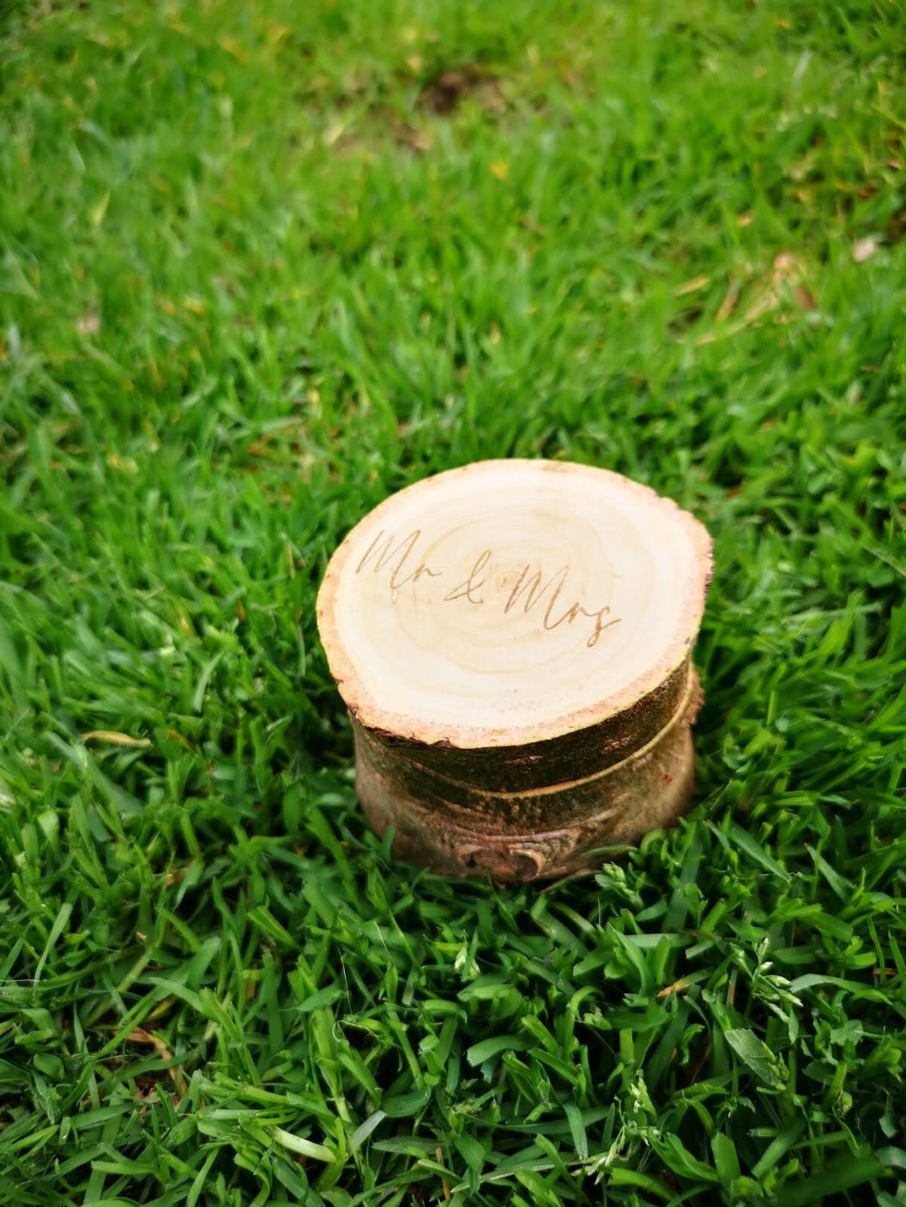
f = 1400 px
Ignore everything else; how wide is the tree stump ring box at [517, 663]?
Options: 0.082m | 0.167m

0.082m

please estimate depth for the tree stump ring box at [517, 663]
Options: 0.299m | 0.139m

0.299m

